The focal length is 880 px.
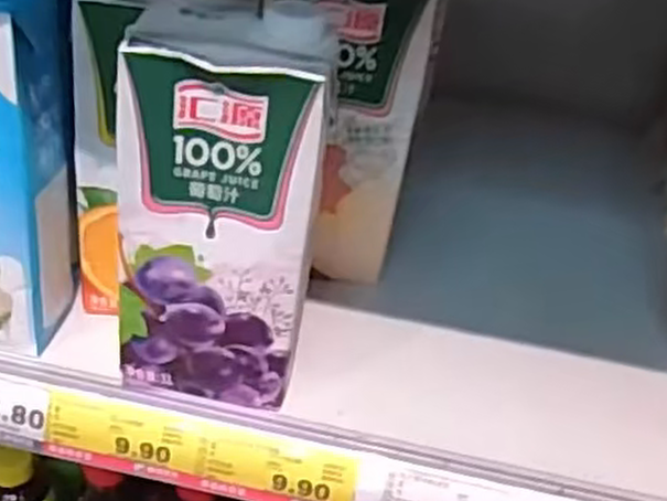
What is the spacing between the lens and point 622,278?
65.5cm

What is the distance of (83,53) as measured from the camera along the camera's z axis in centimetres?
43.7

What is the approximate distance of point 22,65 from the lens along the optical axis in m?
0.41

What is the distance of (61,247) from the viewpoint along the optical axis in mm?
491

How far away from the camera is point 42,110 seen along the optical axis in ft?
1.43

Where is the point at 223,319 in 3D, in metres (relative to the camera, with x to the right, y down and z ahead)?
(-0.058, 0.036, 0.450)

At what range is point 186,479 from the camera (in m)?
0.48

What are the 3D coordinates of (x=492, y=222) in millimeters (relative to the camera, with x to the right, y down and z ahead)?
(119, -19, 693)

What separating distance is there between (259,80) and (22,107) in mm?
115

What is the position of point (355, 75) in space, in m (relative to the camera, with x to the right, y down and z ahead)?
(0.010, -0.097, 0.520)

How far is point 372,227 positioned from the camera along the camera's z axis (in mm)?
569

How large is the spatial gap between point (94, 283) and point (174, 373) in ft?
0.27

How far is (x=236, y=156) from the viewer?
1.338 ft

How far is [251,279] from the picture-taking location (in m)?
0.44
